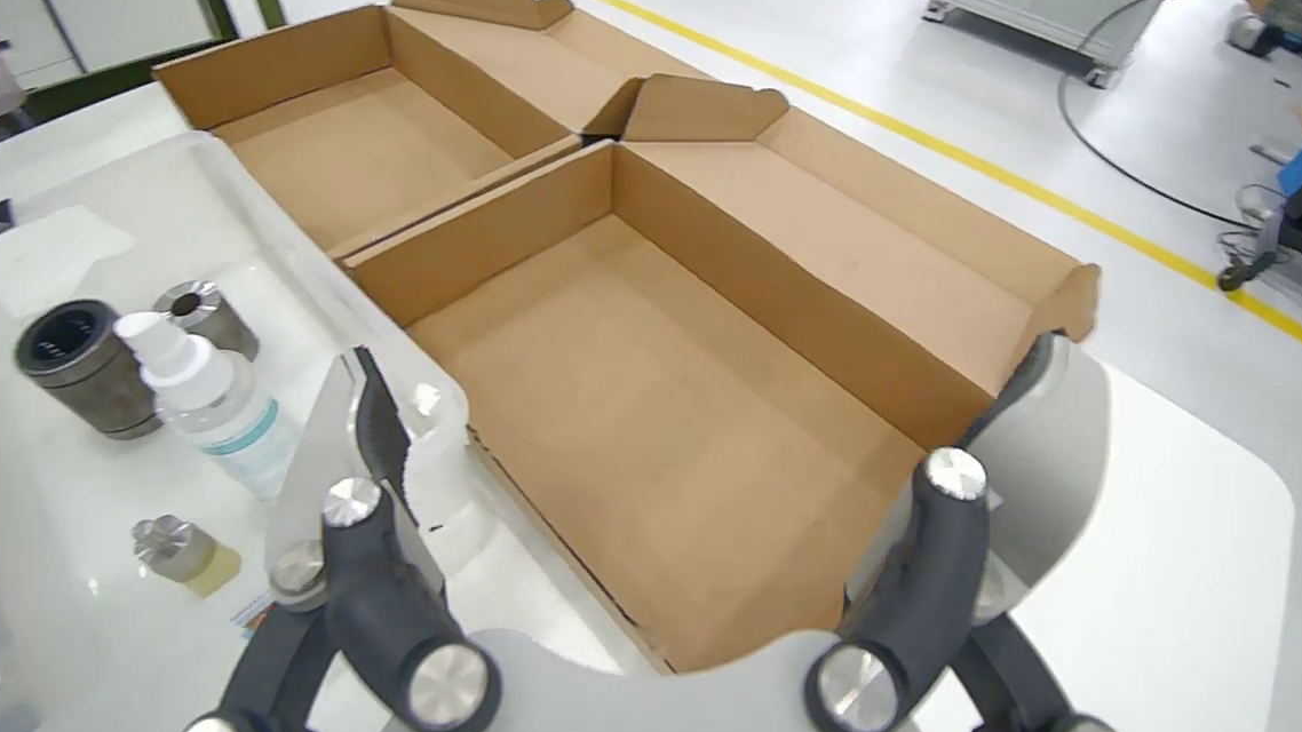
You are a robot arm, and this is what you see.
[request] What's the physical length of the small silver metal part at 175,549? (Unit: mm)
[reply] 36 mm
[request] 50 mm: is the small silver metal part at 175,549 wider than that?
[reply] No
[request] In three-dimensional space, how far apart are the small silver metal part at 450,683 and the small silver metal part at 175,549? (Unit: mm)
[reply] 290 mm
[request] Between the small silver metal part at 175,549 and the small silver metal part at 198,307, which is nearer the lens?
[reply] The small silver metal part at 175,549
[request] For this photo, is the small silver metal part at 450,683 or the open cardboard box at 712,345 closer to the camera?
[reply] The small silver metal part
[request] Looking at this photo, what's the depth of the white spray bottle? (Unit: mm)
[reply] 228 mm
